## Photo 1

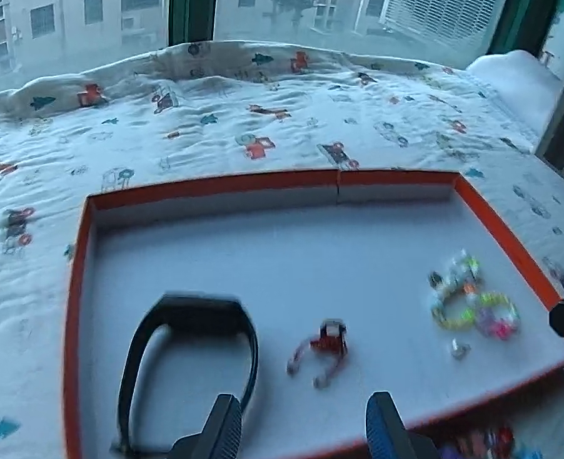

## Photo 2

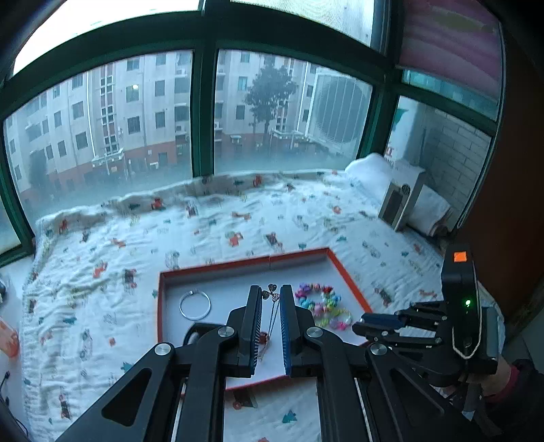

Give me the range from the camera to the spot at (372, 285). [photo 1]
Approximately 24.0 cm.
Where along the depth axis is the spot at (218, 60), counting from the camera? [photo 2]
Around 34.0 cm.
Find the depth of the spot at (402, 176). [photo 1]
The depth is 30.3 cm.
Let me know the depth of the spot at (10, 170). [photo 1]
It's about 30.1 cm away.
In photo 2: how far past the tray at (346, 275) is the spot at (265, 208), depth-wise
16.7 cm, approximately.
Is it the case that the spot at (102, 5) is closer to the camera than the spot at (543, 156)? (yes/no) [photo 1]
Yes
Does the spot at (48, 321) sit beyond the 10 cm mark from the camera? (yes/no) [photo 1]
Yes
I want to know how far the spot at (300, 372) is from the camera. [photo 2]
About 6.3 cm from the camera.
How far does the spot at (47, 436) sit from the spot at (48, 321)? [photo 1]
My estimate is 7.3 cm.
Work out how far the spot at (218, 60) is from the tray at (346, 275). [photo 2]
roughly 53.3 cm
